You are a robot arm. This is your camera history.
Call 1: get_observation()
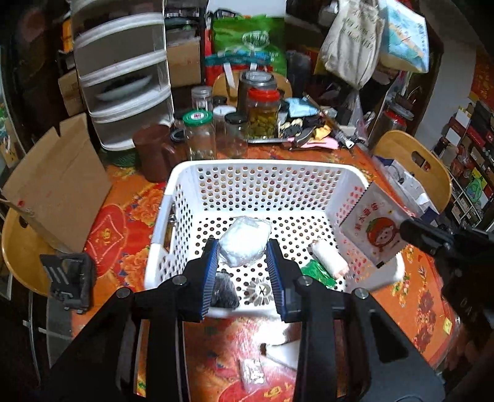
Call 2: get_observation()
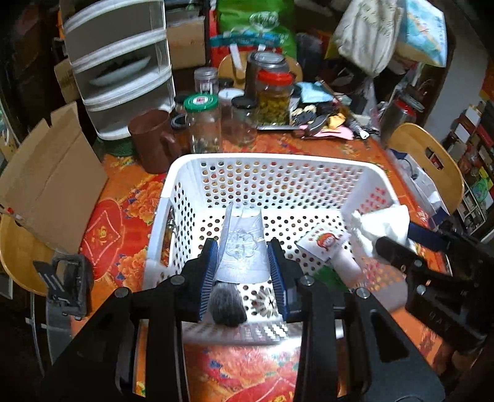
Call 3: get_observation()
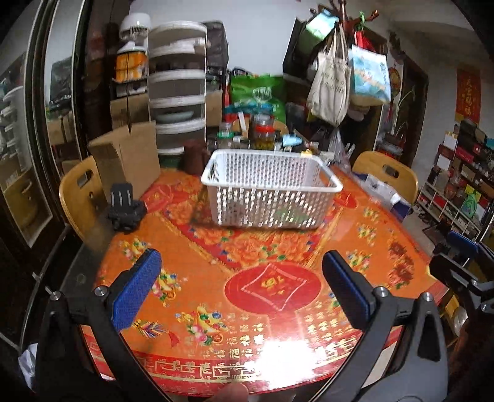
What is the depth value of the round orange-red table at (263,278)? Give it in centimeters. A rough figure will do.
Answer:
33 cm
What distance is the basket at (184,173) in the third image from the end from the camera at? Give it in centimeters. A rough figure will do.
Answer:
28 cm
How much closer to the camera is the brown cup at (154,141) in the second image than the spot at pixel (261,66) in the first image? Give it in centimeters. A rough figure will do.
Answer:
47 cm
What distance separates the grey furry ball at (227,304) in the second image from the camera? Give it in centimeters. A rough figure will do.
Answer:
19 cm
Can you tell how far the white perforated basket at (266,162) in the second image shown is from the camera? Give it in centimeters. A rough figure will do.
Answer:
25 cm
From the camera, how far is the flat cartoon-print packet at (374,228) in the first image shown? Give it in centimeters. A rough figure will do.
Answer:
14 cm
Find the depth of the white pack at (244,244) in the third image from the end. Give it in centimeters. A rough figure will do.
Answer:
11 cm
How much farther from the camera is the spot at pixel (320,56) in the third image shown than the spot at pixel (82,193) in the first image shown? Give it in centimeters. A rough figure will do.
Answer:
48 cm
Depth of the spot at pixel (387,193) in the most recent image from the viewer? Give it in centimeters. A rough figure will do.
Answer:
73 cm
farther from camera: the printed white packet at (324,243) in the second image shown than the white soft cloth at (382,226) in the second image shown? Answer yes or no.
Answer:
Yes
